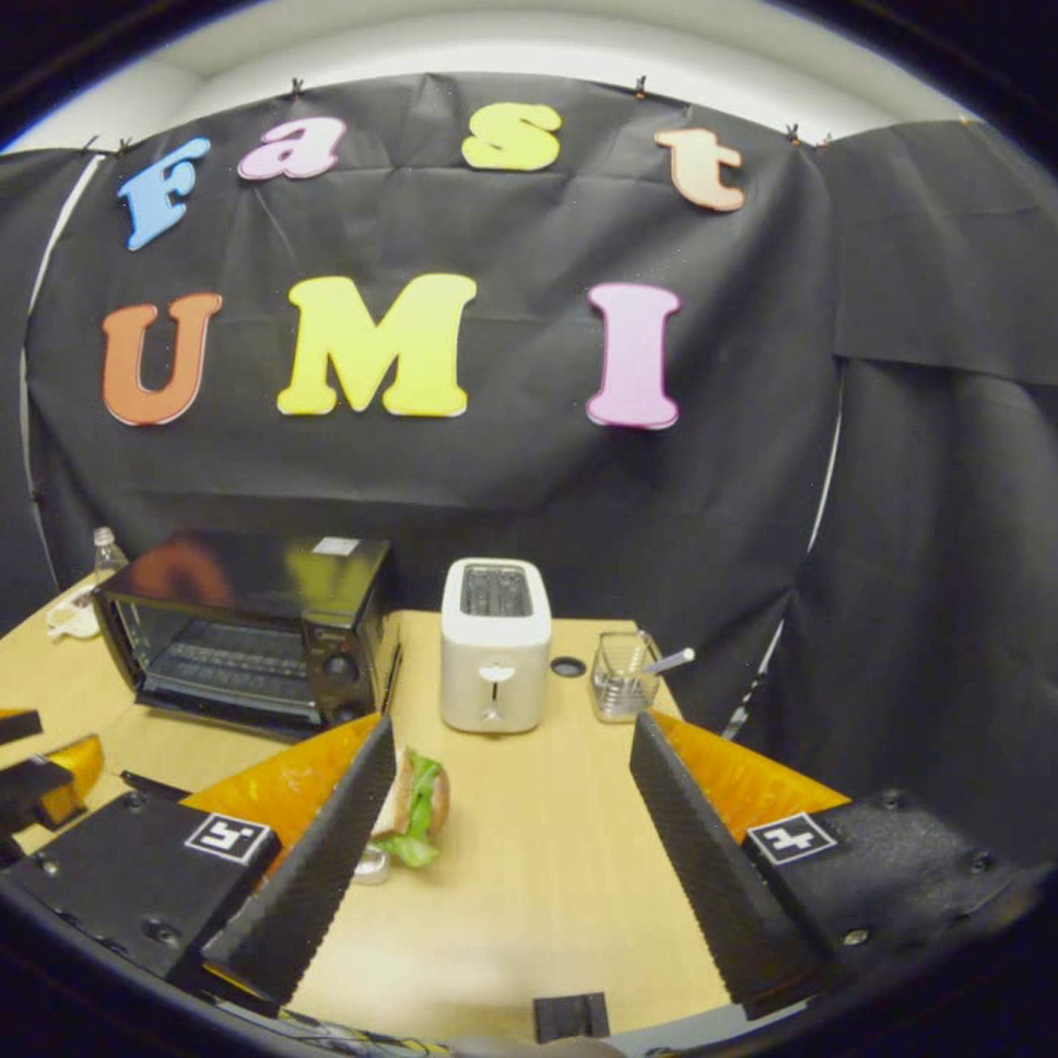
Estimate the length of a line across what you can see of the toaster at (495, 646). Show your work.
True span ~ 11.4 cm
Endpoints: (443, 646), (548, 646)
Span in pixels = 548 - 443 = 105 px
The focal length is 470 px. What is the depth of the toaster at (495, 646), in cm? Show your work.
Depth = focal length * true span / span in pixels = 470 * 11.4 / 105 = 51.0 cm
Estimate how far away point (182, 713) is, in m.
0.441
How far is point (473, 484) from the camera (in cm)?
80.9
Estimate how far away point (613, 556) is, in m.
0.854
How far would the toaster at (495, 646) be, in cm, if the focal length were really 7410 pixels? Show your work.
Depth = focal length * true span / span in pixels = 7410 * 11.4 / 105 = 804.5 cm
